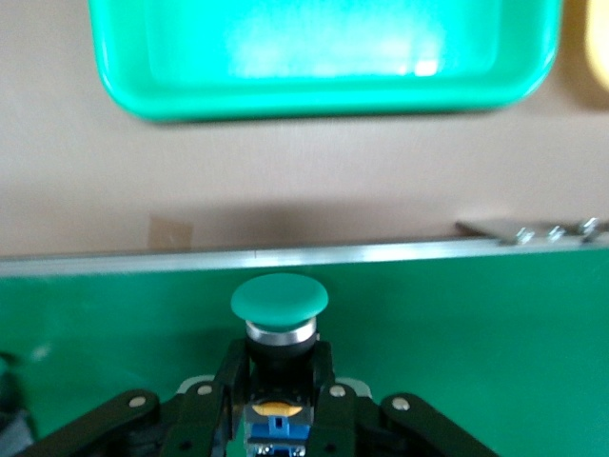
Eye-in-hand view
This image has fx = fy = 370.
- Could you figure out which of the green-capped button at pixel (279,297) and the point at (335,318) is farther away?
- Of the green-capped button at pixel (279,297) and the point at (335,318), the camera is farther from the point at (335,318).
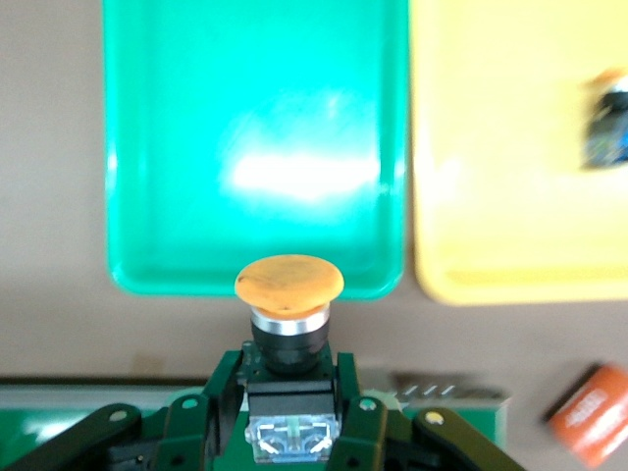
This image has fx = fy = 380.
- Could you figure out which of the yellow tray at pixel (510,195) and the yellow-capped button at pixel (289,279) is farther away?
- Of the yellow tray at pixel (510,195) and the yellow-capped button at pixel (289,279), the camera is farther from the yellow tray.
